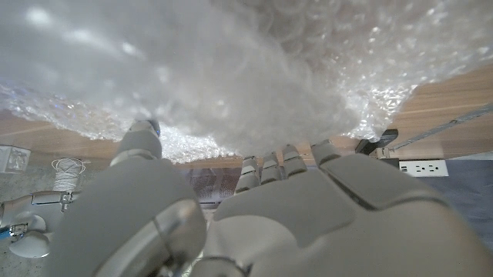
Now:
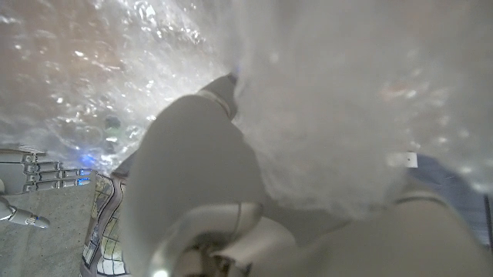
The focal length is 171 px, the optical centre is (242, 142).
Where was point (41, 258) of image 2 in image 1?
out of view
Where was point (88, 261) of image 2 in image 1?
out of view
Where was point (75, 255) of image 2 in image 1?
out of view
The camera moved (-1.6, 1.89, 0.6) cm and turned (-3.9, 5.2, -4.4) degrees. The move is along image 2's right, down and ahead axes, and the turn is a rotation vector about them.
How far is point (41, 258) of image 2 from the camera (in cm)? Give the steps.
Match in image 1: out of view, so can't triangulate
Depth by eye ≈ 77.4 cm
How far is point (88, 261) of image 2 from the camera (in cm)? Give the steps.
Match in image 1: out of view, so can't triangulate
Depth by eye ≈ 84.6 cm
